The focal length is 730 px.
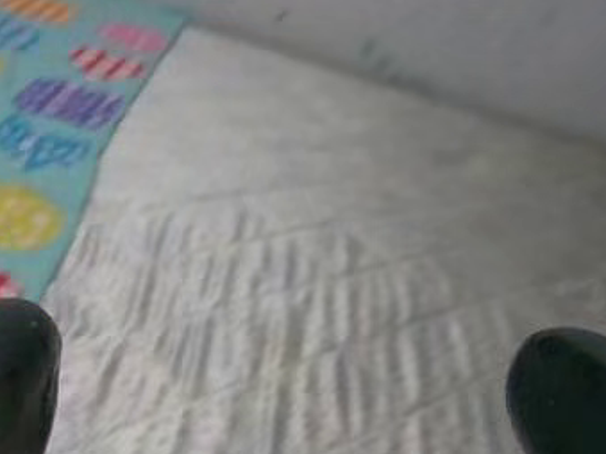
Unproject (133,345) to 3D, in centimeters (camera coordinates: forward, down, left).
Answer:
(64.1, 10.8, 15.3)

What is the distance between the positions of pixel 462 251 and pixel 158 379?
0.524m

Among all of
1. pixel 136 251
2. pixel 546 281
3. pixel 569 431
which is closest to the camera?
pixel 569 431

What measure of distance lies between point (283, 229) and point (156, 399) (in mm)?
350

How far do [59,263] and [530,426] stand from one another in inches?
26.32

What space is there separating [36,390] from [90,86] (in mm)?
1062

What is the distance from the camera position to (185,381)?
62.2 centimetres

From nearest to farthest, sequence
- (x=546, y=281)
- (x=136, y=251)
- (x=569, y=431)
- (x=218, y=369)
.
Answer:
(x=569, y=431) < (x=218, y=369) < (x=136, y=251) < (x=546, y=281)

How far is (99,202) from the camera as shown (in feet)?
2.717

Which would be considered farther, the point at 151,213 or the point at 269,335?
the point at 151,213

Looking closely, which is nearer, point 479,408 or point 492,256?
point 479,408

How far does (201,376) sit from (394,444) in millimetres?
182

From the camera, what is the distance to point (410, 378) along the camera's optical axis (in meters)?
0.725

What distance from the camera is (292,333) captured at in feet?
2.384

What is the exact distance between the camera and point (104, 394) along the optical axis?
582 millimetres

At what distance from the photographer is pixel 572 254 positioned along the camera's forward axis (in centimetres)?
110.8

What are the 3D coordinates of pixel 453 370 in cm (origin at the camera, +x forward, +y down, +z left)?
(75.6, 15.0, -15.5)

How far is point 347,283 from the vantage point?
84.1 cm

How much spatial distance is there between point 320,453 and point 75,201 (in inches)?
16.10

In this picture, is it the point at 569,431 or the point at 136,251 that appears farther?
the point at 136,251

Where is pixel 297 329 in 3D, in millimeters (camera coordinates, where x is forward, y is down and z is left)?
(735, 105, 6)

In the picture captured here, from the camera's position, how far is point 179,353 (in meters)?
0.652

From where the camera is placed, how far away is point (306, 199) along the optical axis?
0.991m
